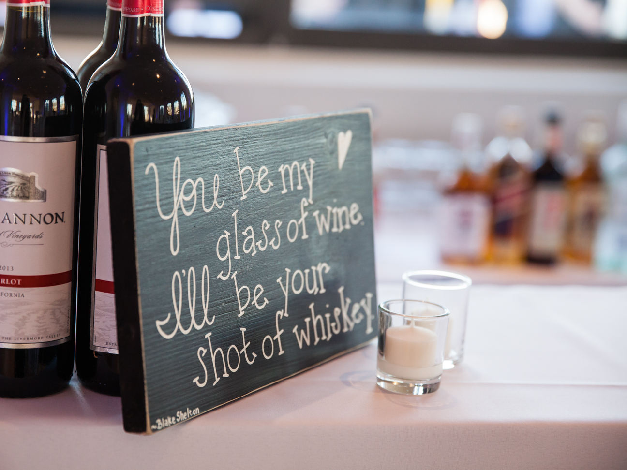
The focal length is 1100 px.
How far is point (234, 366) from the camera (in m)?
0.764
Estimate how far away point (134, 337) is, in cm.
69.8
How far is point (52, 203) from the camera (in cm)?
72.9
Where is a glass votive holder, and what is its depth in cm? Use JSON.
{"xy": [447, 298], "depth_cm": 85.8}
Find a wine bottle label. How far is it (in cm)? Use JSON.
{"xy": [19, 240], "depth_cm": 72.5}
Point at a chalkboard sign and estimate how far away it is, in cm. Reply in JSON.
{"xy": [238, 259], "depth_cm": 77.1}
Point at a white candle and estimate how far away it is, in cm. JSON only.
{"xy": [410, 353], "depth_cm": 78.7}
